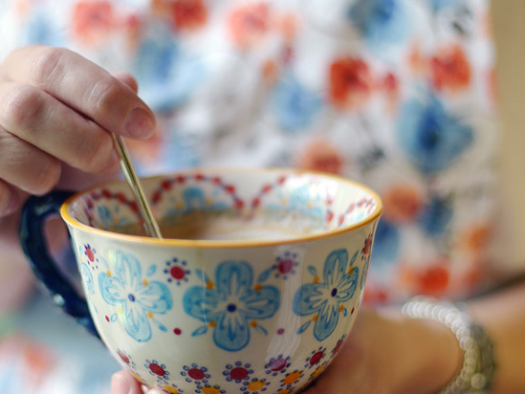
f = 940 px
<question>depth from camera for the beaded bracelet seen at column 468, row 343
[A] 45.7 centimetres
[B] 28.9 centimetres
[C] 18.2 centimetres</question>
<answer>A</answer>
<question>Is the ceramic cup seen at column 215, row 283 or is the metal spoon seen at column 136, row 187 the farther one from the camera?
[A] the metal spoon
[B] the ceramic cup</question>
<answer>A</answer>
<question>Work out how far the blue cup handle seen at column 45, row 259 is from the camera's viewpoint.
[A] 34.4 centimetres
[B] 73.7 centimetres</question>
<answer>A</answer>
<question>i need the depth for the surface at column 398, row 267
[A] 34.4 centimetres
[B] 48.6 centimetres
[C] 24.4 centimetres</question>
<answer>B</answer>
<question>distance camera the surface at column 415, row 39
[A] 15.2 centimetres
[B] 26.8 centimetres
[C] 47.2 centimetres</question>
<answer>C</answer>
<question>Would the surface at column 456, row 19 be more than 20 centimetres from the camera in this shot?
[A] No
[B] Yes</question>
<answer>B</answer>
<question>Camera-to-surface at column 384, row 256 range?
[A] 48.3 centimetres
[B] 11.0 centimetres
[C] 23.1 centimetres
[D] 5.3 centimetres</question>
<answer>A</answer>
